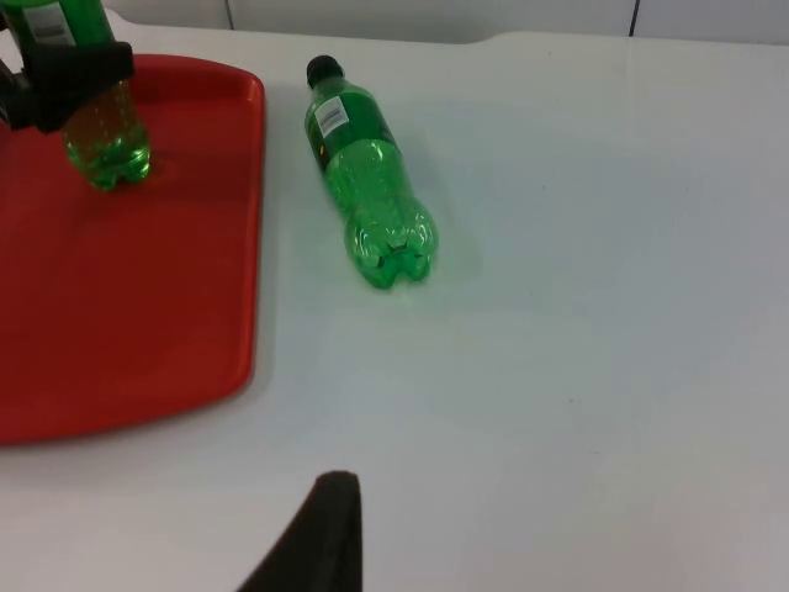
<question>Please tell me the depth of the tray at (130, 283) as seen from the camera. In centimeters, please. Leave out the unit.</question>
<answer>52.7</answer>
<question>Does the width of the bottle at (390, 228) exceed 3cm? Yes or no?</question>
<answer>Yes</answer>
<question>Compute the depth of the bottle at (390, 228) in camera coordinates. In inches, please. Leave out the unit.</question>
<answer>19.1</answer>
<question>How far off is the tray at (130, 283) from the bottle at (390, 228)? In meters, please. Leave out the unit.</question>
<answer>0.189</answer>
